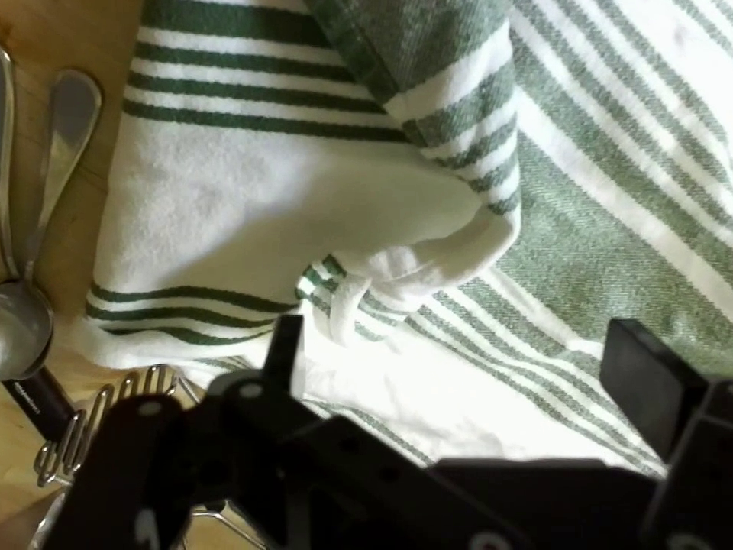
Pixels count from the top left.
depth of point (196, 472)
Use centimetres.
Approx. 11.1 centimetres
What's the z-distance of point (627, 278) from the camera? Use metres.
Approx. 0.289 metres
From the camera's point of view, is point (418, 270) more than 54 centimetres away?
No
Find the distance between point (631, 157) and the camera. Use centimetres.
Approx. 25.6 centimetres
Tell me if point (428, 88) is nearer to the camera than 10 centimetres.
No
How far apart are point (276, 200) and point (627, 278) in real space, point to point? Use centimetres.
Approx. 18.0 centimetres
